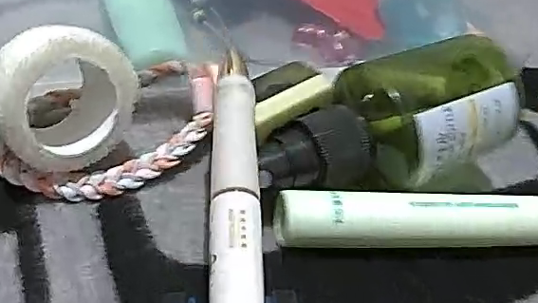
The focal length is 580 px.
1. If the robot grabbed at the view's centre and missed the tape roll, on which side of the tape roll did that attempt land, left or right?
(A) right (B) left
A
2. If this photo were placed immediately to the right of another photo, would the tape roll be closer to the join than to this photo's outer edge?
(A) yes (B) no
A
